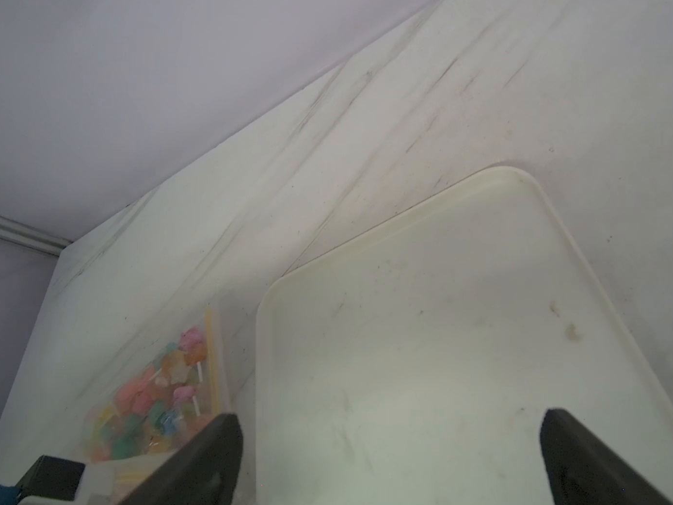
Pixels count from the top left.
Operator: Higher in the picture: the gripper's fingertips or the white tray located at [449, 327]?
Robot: the white tray located at [449, 327]
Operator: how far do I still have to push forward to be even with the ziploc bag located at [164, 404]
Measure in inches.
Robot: 6.2 in
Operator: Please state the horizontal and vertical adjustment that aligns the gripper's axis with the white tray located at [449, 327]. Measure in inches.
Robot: right 1.7 in and down 2.7 in
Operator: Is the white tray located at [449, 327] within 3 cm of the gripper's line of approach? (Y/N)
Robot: N
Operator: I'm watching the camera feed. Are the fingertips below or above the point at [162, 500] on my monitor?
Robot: above
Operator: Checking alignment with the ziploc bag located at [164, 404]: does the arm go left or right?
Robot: left
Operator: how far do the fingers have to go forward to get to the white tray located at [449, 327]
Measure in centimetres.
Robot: 12.3 cm
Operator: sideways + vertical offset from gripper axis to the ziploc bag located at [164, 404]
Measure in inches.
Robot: left 8.7 in and down 7.5 in
